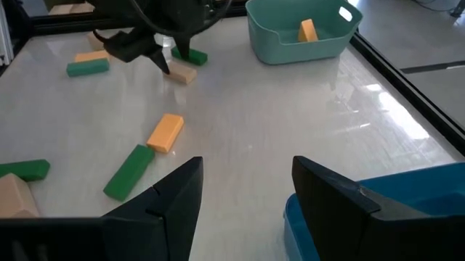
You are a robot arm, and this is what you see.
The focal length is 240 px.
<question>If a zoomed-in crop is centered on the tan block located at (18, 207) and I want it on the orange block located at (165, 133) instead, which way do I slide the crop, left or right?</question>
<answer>Right.</answer>
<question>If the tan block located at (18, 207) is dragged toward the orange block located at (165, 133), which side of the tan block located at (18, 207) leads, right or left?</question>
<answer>Right.</answer>
